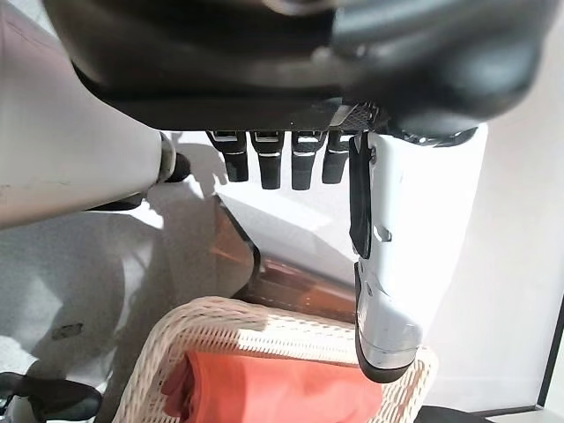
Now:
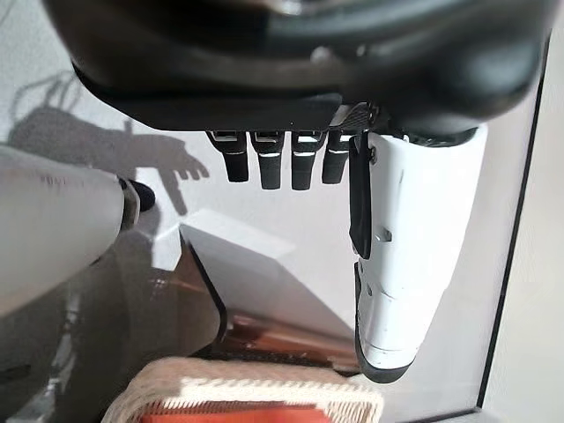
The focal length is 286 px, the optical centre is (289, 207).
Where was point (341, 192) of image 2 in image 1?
hidden
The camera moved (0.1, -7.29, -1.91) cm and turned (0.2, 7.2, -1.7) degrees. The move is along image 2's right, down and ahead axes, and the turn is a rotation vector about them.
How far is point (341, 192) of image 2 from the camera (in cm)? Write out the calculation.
Match in image 1: hidden, so can't triangulate
Depth by eye: about 92.2 cm
